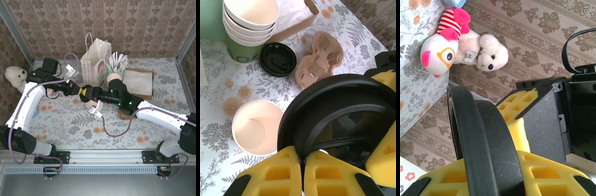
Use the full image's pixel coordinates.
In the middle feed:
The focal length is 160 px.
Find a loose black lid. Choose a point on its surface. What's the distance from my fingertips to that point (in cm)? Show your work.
Where the fingertips would meet: pixel (302, 156), depth ≈ 9.4 cm
Loose black lid: pixel (277, 59), depth ≈ 40.5 cm
Ahead = object depth - fingertip depth = 40.5 - 9.4 = 31.1 cm
Right of the fingertips ≈ -5.8 cm
Down from the fingertips ≈ -13.4 cm
Total distance = √(ahead² + right² + down²) = √(31.1² + (-5.8)² + (-13.4)²) = 34.4 cm
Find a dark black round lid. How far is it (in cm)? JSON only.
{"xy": [331, 98], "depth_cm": 8.5}
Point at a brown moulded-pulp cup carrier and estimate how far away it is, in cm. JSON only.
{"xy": [319, 59], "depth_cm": 43.2}
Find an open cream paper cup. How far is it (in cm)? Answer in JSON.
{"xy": [258, 126], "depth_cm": 34.9}
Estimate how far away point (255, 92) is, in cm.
37.2
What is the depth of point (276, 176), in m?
0.072
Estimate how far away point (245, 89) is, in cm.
36.4
